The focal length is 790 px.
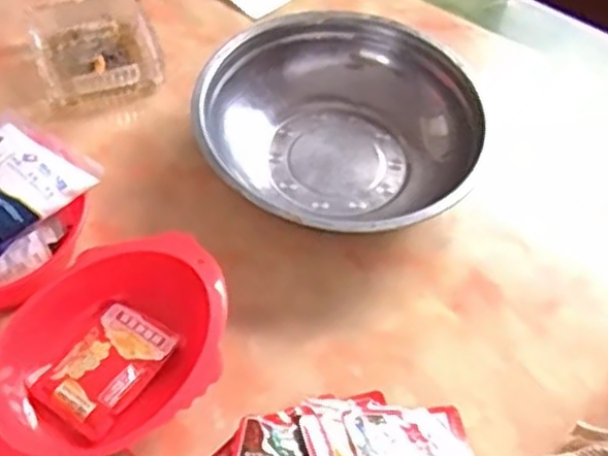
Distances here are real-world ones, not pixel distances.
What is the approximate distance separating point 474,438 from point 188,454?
213 mm

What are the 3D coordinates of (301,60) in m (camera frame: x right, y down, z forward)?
(-0.002, -0.161, 0.758)

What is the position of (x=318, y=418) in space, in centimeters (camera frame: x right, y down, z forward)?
(1.0, 13.6, 56.0)

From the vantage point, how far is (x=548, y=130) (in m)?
0.904

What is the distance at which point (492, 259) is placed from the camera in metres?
0.699

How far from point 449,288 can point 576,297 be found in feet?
0.357

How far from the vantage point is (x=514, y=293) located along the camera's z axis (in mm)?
674

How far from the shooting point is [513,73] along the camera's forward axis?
0.903 metres

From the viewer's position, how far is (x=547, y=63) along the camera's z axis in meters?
0.895

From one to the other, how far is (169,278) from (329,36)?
0.289 metres

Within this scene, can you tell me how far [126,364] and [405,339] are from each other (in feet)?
0.731

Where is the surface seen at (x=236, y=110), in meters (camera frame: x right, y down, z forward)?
(-0.063, -0.110, 0.741)

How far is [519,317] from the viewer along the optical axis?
25.87 inches

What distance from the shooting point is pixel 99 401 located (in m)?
0.572

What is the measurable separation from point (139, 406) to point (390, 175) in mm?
322

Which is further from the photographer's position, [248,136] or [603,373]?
[248,136]

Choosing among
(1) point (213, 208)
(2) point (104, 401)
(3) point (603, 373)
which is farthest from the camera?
(1) point (213, 208)

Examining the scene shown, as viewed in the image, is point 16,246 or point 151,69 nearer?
point 16,246

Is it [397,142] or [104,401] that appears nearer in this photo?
[104,401]

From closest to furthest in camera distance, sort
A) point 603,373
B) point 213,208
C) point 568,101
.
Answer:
point 603,373 → point 213,208 → point 568,101

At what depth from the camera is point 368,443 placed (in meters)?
0.551

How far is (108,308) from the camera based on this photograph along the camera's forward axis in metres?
0.619

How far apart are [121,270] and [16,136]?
0.150m
